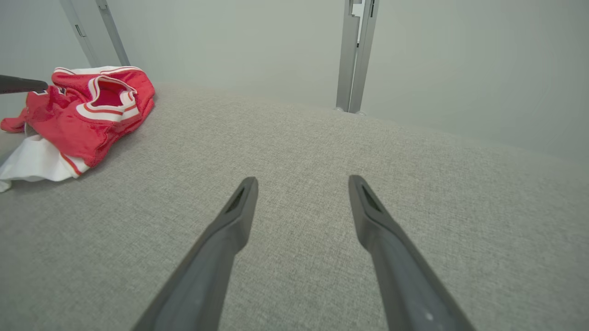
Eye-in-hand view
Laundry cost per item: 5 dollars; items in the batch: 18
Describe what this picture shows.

Two dark gripper fingers reach over a plain grey surface, with a crumpled red and white garment at the left and a pale wall with metal posts behind.

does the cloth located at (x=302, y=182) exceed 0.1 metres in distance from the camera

yes

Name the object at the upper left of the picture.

It is a crumpled red and white piece of fabric that looks like a garment.

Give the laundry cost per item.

The laundry cost per item is 5 dollars.

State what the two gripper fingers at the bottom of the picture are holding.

Nothing, they are open and empty.

